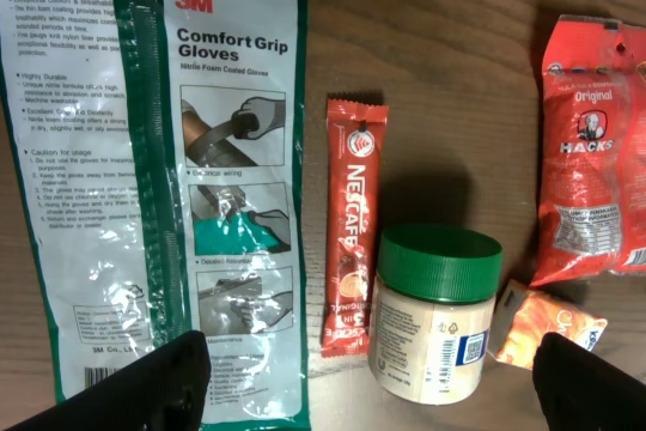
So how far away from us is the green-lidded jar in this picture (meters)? 0.183m
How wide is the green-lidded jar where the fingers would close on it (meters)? 0.060m
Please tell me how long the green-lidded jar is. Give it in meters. 0.097m
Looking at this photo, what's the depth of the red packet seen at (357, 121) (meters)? 0.210m
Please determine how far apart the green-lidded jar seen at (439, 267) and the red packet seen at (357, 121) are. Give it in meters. 0.089m
